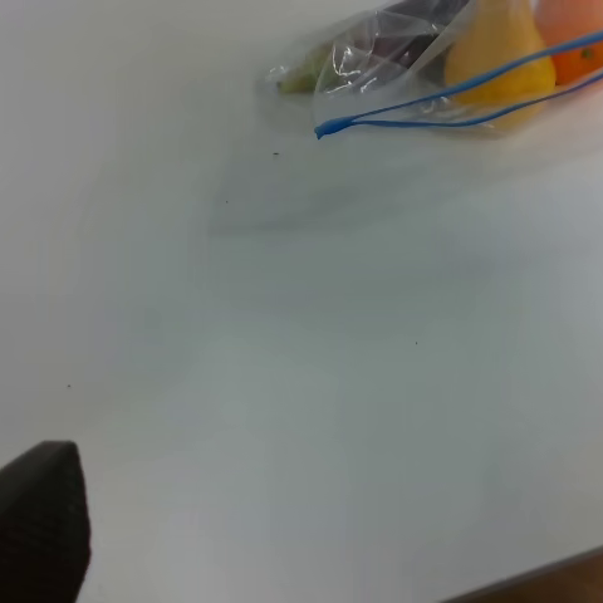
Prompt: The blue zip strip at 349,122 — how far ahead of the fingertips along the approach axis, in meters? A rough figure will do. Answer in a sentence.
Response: The approach depth from the fingertips to the blue zip strip at 349,122 is about 0.41 meters.

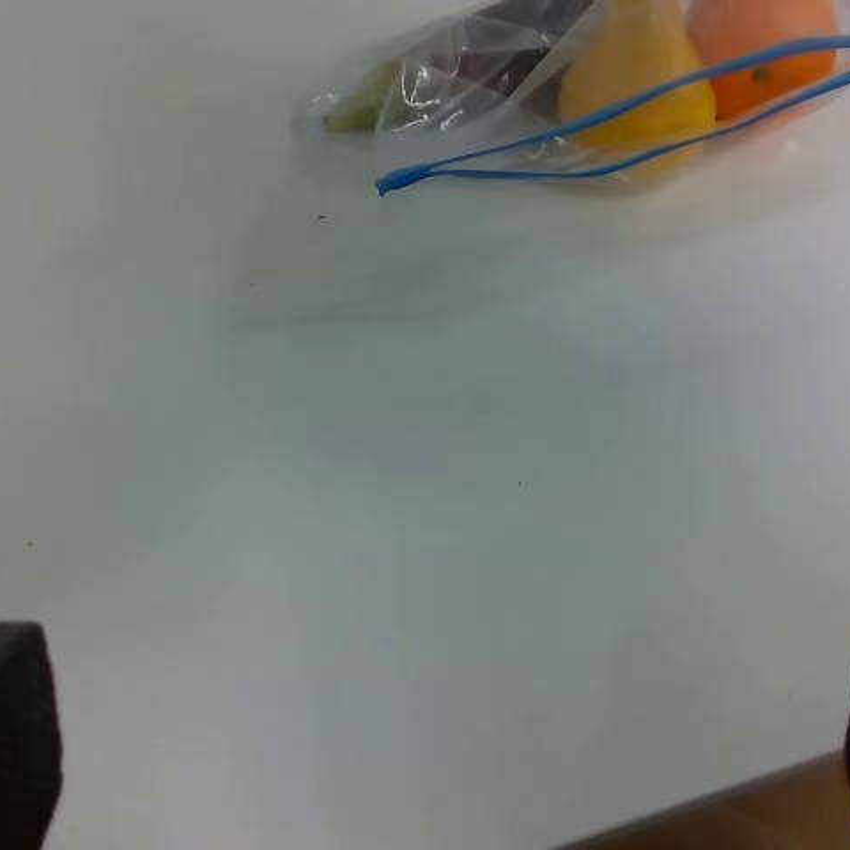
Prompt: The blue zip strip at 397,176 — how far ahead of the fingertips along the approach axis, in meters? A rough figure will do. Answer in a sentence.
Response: The approach depth from the fingertips to the blue zip strip at 397,176 is about 0.41 meters.

